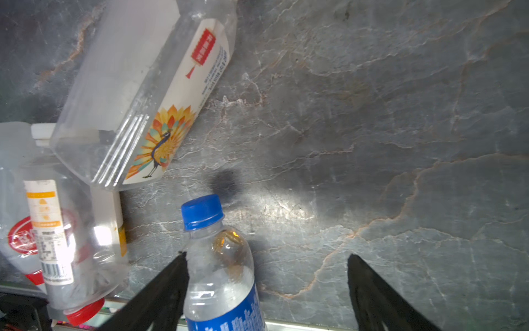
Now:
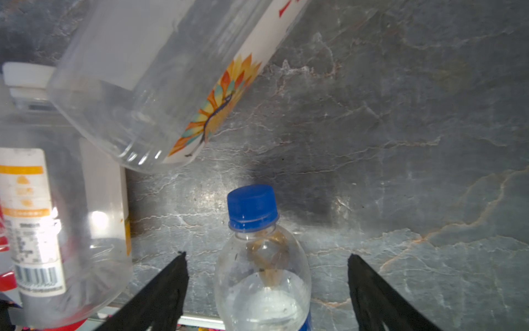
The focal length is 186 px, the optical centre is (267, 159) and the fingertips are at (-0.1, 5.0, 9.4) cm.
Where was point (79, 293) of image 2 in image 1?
[86, 286]
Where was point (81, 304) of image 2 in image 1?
[87, 294]
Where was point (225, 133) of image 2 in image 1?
[188, 155]
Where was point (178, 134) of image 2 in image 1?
[129, 164]
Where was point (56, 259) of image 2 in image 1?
[68, 258]
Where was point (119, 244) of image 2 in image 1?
[114, 248]
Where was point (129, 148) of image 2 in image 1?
[97, 176]
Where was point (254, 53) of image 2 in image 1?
[176, 103]
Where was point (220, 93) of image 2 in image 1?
[156, 133]
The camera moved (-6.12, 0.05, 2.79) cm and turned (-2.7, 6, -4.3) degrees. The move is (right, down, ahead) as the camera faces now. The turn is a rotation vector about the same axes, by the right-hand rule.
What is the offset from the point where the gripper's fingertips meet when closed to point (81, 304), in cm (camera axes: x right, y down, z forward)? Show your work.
Match in image 1: (87, 294)
Lens distortion: small
With the camera's turn undone = (87, 294) rotated by (2.7, -6, 4.3) degrees = (41, 280)
Disparity in x = 41 − 81 = -40 px
Pixels from centre = 41 − 267 = -226 px
Depth = (focal length × move right − pixels from centre × move ahead) ÷ disparity = (186 × (-6.12) − (-226) × 2.79) ÷ (-40) = (-1138.32 − (-630.54)) ÷ (-40) = -507.78 ÷ (-40) = 12.7 cm
Right of the camera ≈ -12.8 cm
Down from the camera ≈ 9.3 cm
From the fingertips = (right, down, depth) − fingertips = (-12.8, 9.3, 12.7) − (-0.1, 5.0, 9.4) = (-12.7, 4.3, 3.3) cm
Is that point where the fingertips would close? no
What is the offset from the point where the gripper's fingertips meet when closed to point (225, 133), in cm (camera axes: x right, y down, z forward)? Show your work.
Match in image 1: (188, 155)
Lens distortion: small
With the camera's turn undone = (188, 155) rotated by (2.7, -6, 4.3) degrees = (164, 139)
Disparity in x = 164 − 225 = -61 px
Pixels from centre = 164 − 267 = -103 px
Depth = (focal length × move right − pixels from centre × move ahead) ÷ disparity = (186 × (-6.12) − (-103) × 2.79) ÷ (-61) = (-1138.32 − (-287.37)) ÷ (-61) = -850.95 ÷ (-61) = 14.0 cm
Right of the camera ≈ -3.2 cm
Down from the camera ≈ -1.8 cm
From the fingertips = (right, down, depth) − fingertips = (-3.2, -1.8, 14.0) − (-0.1, 5.0, 9.4) = (-3.1, -6.8, 4.6) cm
Is that point where the fingertips would close? no
